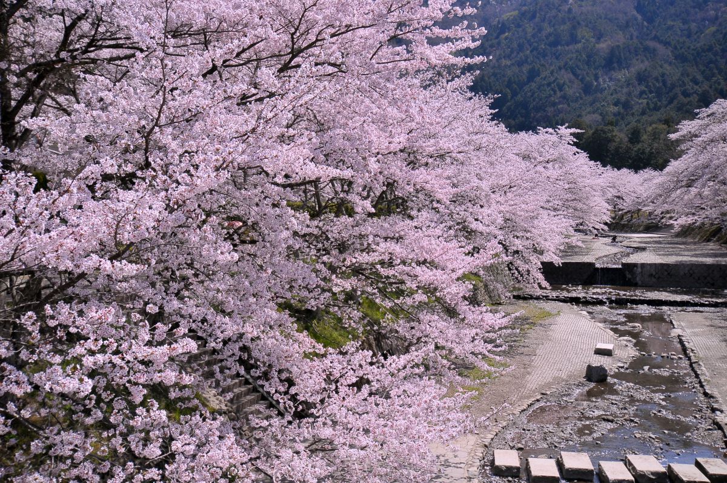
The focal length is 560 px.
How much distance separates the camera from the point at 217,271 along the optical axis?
555 cm

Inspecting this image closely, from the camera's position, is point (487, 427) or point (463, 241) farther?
point (463, 241)

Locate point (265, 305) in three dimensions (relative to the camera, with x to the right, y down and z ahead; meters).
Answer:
(-1.05, 0.68, 6.02)

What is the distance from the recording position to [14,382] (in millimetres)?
3828

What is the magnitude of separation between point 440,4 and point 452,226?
8423 millimetres

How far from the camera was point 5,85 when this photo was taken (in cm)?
637

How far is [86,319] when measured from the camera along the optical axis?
3691 millimetres

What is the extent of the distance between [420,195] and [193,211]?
802 centimetres

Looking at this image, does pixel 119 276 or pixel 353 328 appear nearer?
pixel 119 276

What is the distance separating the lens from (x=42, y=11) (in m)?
7.55

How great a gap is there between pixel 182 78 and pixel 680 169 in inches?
1325

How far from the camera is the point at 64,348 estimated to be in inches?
166

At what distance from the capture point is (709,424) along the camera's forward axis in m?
10.6

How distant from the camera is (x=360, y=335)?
10.5m

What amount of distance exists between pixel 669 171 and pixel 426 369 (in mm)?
30703

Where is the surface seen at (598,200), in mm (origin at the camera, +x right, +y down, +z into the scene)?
(15783, -2722, 37688)

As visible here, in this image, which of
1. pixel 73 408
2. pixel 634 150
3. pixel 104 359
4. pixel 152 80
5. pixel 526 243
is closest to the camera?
pixel 104 359

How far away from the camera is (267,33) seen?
657cm

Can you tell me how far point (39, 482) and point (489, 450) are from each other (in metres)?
7.14

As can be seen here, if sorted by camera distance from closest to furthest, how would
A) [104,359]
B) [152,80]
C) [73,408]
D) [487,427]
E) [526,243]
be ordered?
1. [104,359]
2. [73,408]
3. [152,80]
4. [487,427]
5. [526,243]

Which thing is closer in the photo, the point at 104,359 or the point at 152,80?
the point at 104,359

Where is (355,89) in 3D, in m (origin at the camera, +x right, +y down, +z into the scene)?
(-0.12, -2.14, 7.93)

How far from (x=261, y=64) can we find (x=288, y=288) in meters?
3.14
